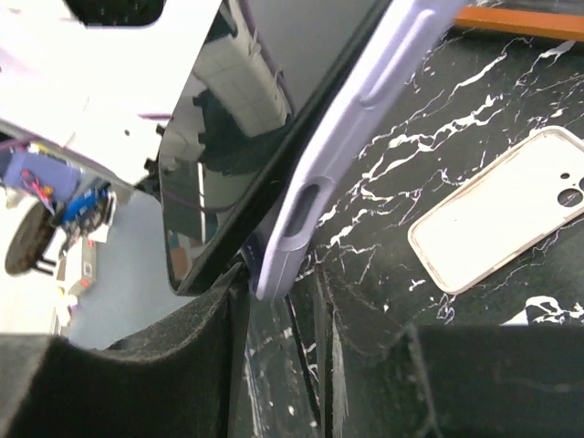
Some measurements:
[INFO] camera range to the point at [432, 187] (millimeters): 371
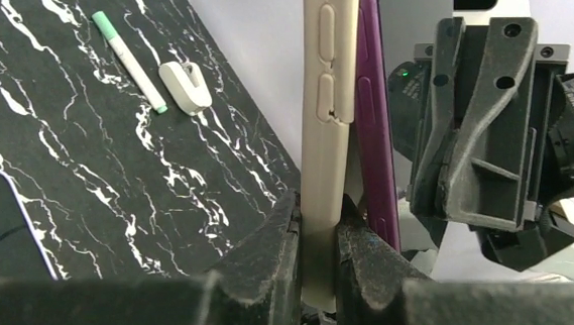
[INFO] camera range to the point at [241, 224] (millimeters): 539
